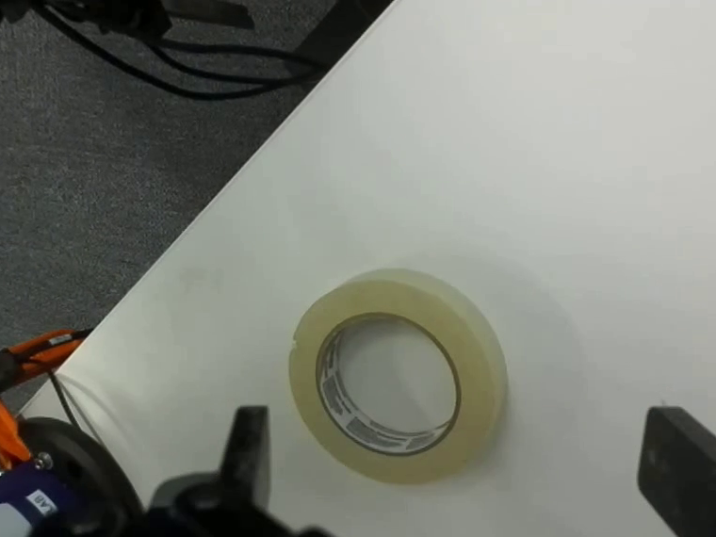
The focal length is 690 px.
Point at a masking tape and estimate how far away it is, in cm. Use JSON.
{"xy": [386, 298], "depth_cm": 36.0}
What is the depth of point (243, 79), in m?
1.123
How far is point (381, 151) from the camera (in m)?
0.344
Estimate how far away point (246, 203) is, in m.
0.390
